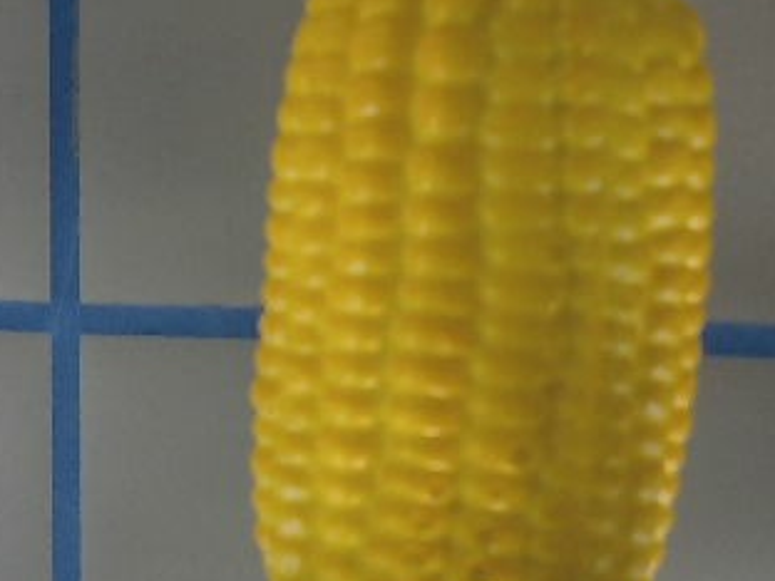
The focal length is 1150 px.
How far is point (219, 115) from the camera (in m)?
0.351
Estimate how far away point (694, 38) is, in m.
0.127
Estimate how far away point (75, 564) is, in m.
0.370
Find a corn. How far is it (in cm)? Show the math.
Location: (485, 269)
Endpoints: (257, 376), (690, 411)
Apparent size = √((690 − 257)² + (411 − 376)²) = 434 px
Physical size ≈ 4.8 cm
Depth = focal length × physical size ÷ apparent size = 1150 × 4.8 ÷ 434 = 12.7 cm
